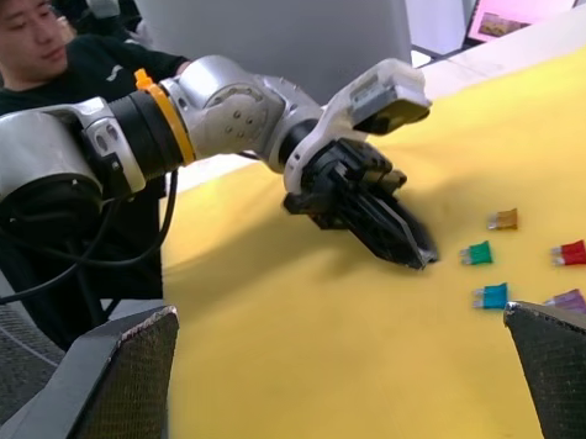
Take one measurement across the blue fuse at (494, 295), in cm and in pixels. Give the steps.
Actual span ≈ 1.7 cm
Edge pixels: (475, 295), (507, 295)
Apparent span = 507 - 475 = 32 px
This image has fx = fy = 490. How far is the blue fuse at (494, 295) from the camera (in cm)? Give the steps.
Depth = focal length * actual span / apparent span = 490 * 1.7 / 32 = 26.0 cm
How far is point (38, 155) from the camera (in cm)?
29.3
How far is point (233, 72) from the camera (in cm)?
33.8
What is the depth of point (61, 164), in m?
0.298
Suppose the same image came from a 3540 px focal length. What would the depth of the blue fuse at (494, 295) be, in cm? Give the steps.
Depth = focal length * actual span / apparent span = 3540 * 1.7 / 32 = 188.1 cm
